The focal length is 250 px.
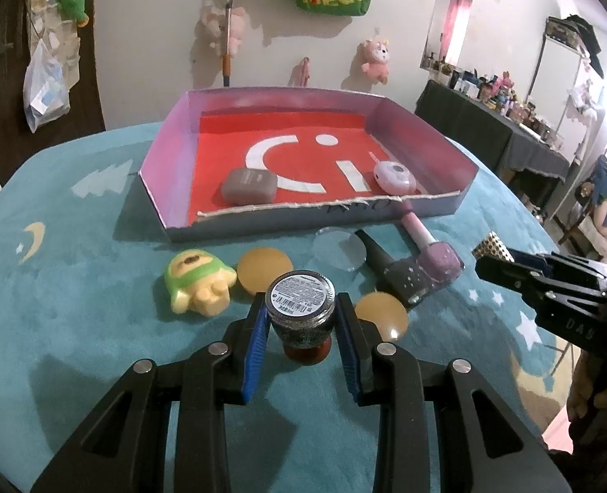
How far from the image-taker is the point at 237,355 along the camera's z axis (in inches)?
2.92

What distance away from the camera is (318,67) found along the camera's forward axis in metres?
1.036

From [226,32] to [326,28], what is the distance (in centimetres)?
48.2

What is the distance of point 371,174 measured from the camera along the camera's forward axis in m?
0.294

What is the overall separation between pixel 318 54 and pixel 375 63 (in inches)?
11.37

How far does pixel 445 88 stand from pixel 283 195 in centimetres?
141.4

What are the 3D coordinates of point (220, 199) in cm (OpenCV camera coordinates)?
(-7.9, -4.4, 22.8)

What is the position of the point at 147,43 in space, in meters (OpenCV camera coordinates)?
(-0.717, -0.918, 0.707)

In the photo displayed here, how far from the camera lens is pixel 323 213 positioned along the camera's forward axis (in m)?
0.195

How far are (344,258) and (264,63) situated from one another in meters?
1.203

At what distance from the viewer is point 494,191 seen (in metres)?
0.339

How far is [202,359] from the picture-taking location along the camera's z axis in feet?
0.230

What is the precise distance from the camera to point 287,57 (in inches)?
38.09

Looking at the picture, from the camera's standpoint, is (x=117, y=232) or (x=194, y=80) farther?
(x=194, y=80)

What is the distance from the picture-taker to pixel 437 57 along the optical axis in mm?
1046

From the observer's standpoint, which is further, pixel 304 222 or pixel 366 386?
pixel 304 222

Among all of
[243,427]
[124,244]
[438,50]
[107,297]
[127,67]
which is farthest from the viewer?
[438,50]

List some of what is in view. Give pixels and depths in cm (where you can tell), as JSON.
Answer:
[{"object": "glitter polish bottle", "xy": [301, 302], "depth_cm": 10.6}, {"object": "counter", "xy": [76, 302]}]
